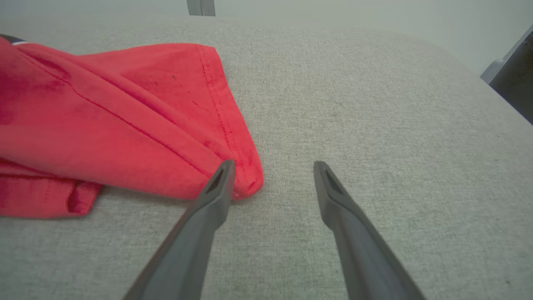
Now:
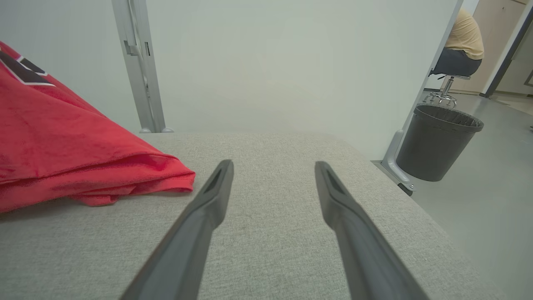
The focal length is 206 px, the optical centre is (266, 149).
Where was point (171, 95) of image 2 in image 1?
out of view
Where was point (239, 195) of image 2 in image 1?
[326, 80]
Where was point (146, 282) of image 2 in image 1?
on the gripper
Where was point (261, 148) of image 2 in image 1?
[344, 38]
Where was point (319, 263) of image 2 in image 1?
[436, 166]
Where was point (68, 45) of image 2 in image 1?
out of view
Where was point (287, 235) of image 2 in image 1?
[393, 130]
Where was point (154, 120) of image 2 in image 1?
[206, 15]
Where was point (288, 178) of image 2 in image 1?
[385, 72]
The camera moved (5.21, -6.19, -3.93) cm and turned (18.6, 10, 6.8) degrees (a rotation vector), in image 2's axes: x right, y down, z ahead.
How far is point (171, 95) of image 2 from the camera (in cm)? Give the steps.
In image 1: out of view, so can't triangulate
Depth ≈ 63.9 cm
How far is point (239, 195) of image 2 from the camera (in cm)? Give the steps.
In image 1: (326, 80)
Lens distortion: small
With the camera's turn undone = (326, 80) rotated by (-18.6, -10, -6.8) degrees = (282, 146)
Disparity in y = 146 - 195 = -49 px
Pixels from centre = 146 - 149 = -3 px
Depth = (focal length × move down - pixels from centre × move ahead) / disparity = (206 × (-6.19) - (-3) × (-3.93)) / (-49) = (-1275.14 - 11.79) / (-49) = -1286.93 / (-49) = 26.3 cm
